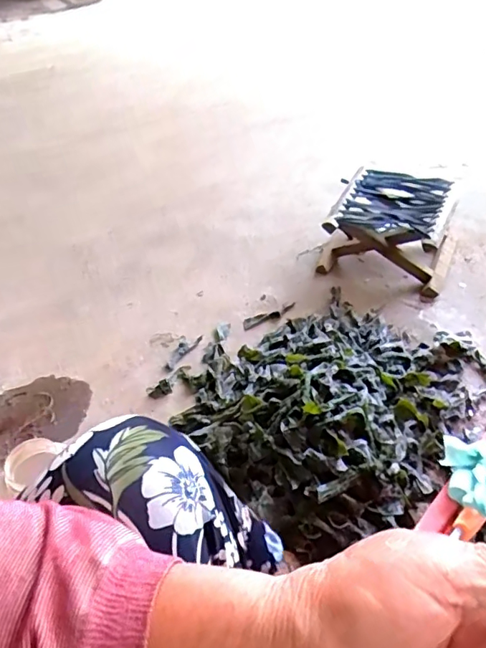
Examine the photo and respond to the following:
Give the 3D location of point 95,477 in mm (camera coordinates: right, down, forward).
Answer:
(-78, 81, 262)

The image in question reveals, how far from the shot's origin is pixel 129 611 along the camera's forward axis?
185 millimetres

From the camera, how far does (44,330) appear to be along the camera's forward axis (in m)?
1.060

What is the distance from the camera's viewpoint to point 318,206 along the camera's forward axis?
1302 mm

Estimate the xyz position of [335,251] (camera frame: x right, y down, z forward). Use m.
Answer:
(0.208, -0.163, 1.109)

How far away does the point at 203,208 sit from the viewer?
136.4 cm

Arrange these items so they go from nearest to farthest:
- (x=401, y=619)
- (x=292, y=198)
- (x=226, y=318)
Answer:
1. (x=401, y=619)
2. (x=226, y=318)
3. (x=292, y=198)

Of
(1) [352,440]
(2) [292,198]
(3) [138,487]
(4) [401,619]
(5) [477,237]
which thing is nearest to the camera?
(4) [401,619]

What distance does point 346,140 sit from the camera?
1.663 metres

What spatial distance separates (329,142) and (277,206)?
17.87 inches

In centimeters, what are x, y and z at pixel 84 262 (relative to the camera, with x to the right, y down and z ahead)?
(-38.0, -14.7, 119.1)

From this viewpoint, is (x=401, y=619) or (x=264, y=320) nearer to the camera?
(x=401, y=619)

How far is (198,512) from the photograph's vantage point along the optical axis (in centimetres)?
28.8

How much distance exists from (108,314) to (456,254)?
76.4 cm

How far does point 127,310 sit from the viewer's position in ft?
3.410

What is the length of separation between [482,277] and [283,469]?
0.663 meters

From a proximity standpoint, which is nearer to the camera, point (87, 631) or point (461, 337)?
point (87, 631)

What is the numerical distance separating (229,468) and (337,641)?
1.812 feet

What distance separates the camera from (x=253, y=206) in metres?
1.325

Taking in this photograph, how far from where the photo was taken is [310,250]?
45.50 inches

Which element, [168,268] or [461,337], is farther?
[168,268]

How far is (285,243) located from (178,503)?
39.03 inches

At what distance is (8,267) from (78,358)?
1.895ft
